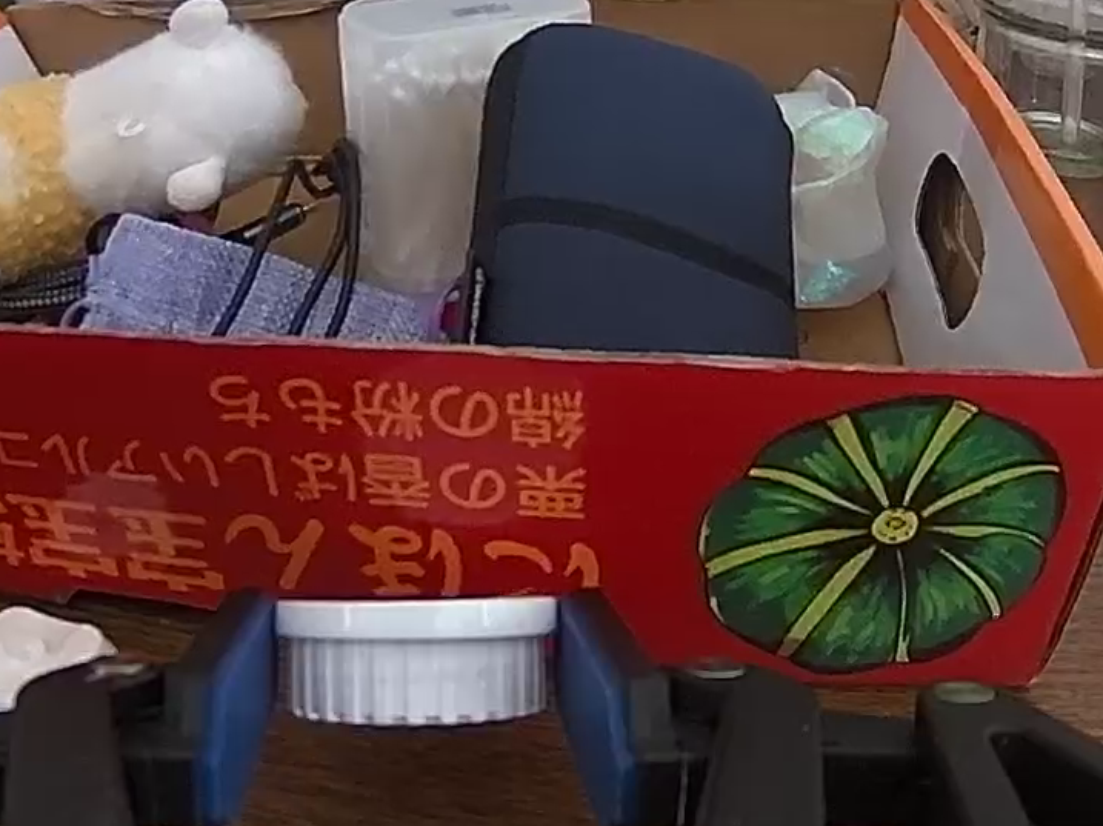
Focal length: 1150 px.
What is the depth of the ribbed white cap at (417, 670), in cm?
12.9
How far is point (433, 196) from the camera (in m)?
0.285
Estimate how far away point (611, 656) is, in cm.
10.8
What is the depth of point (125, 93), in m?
0.296
